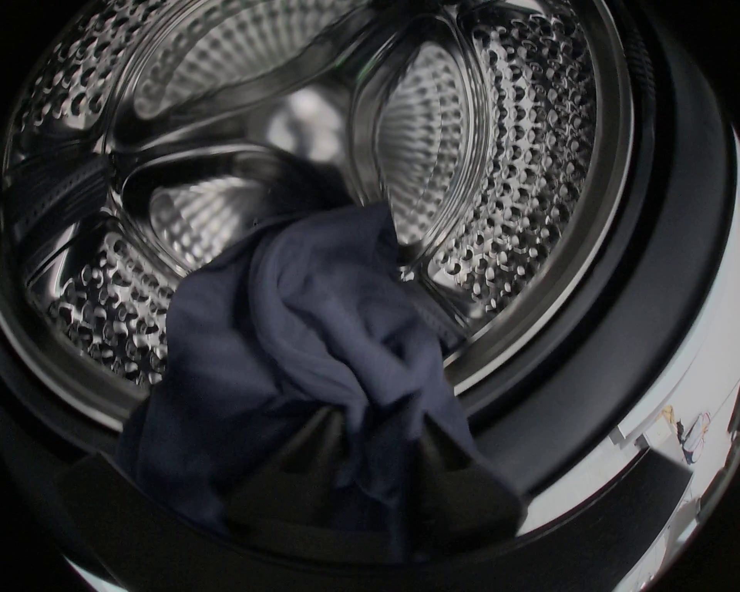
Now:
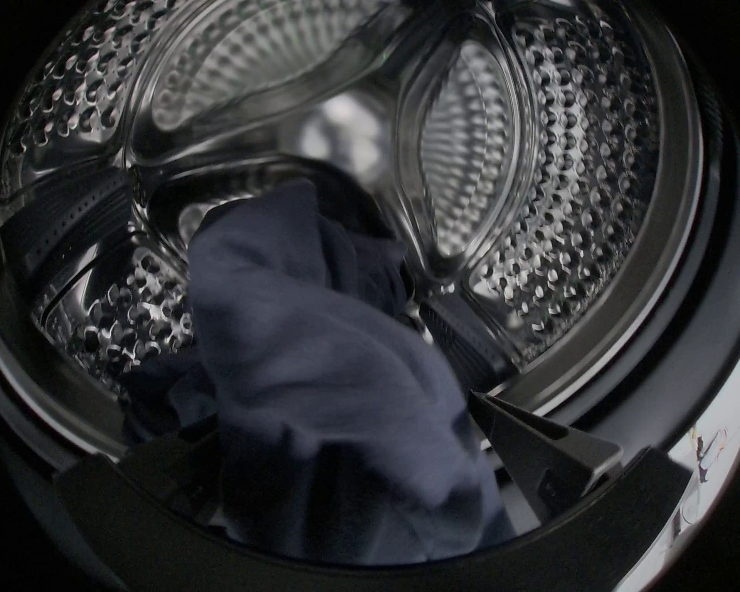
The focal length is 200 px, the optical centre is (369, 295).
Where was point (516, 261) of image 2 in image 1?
[469, 248]
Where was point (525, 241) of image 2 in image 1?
[477, 228]
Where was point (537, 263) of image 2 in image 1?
[489, 247]
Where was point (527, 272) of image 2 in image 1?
[480, 256]
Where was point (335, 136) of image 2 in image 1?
[300, 129]
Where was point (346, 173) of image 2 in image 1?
[308, 163]
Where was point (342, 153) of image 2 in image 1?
[305, 145]
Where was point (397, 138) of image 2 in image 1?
[352, 129]
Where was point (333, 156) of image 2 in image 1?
[297, 147]
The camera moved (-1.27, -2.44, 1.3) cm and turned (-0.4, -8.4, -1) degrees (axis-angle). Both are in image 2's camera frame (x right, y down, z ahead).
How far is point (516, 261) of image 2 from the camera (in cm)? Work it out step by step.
In image 1: (469, 248)
Lens distortion: too large to triangulate
Depth by eye ≈ 23.4 cm
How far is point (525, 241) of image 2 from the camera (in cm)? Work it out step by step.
In image 1: (477, 228)
Lens distortion: too large to triangulate
Depth by eye ≈ 22.4 cm
